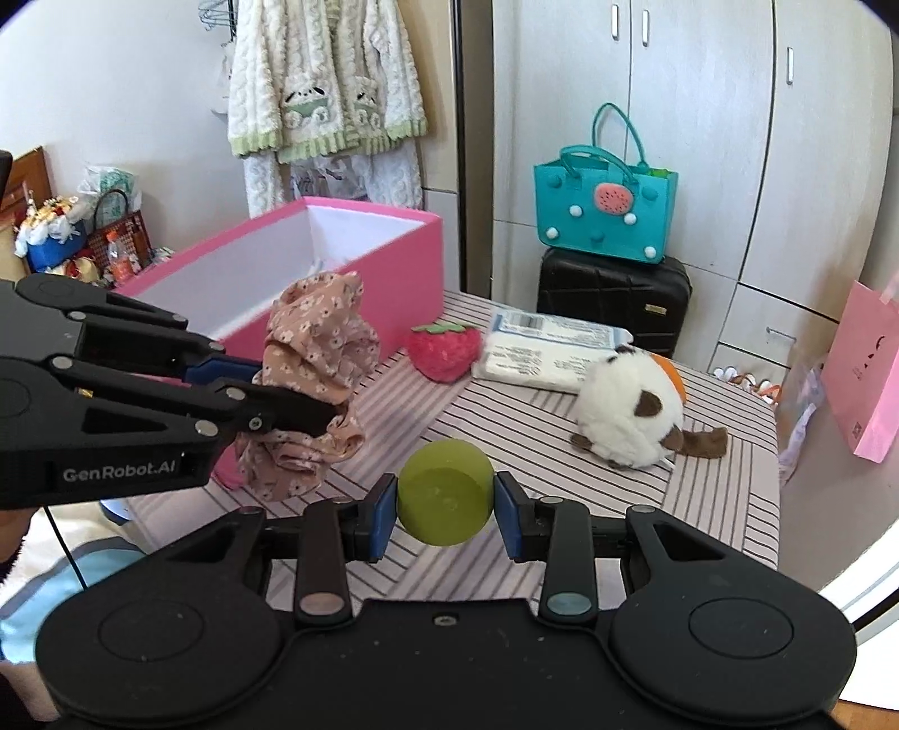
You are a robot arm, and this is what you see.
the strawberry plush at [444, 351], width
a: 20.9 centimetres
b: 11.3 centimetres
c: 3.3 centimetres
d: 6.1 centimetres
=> d
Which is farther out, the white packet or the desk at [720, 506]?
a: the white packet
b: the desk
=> a
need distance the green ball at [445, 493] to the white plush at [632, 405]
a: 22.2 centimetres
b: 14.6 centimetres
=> b
